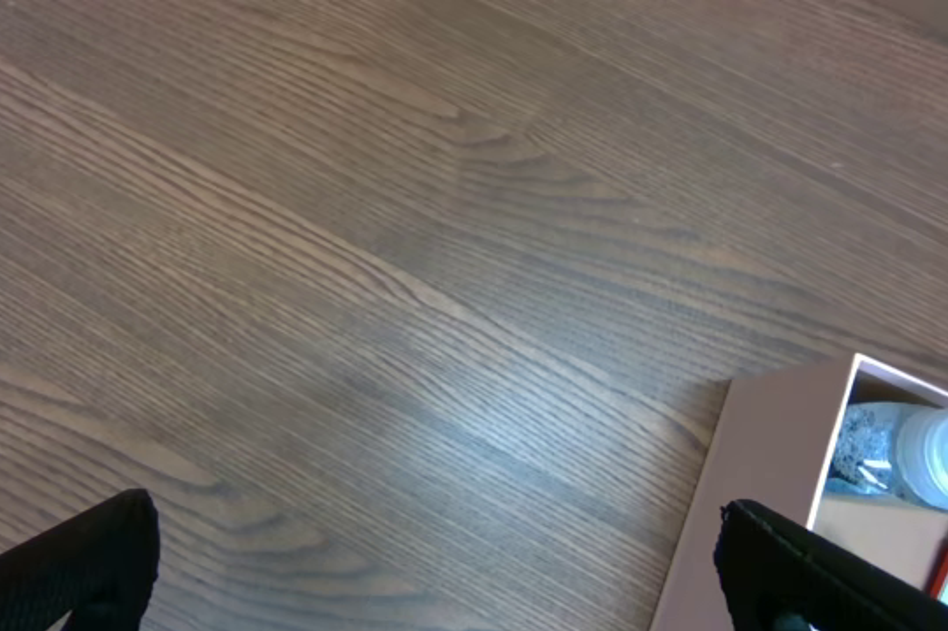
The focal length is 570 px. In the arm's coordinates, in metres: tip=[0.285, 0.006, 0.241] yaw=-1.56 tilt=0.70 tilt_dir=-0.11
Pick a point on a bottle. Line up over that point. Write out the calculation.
Bottle: pixel (920, 454)
Spot straight below the gripper: (396, 475)
Offset right in the image ≈ 0.218 m
Offset up in the image ≈ 0.014 m
Image right, in the arm's axes = (cos(yaw), sin(yaw)) = (cos(-1.56), sin(-1.56)) = (0.011, -1.000)
Image up, in the arm's axes = (-sin(yaw), cos(yaw)) = (1.000, 0.011)
Move = offset right * image right + offset up * image up = 0.218 * (0.011, -1.000) + 0.014 * (1.000, 0.011) = (0.016, -0.218) m
New position = tip + move = (0.285, 0.006) + (0.016, -0.218) = (0.301, -0.212) m
Length of the move = sqrt(0.016^2 + (-0.218)^2) = 0.219 m
Lined up to begin with (within 0.02 m)? 0.219 >= 0.02, so no
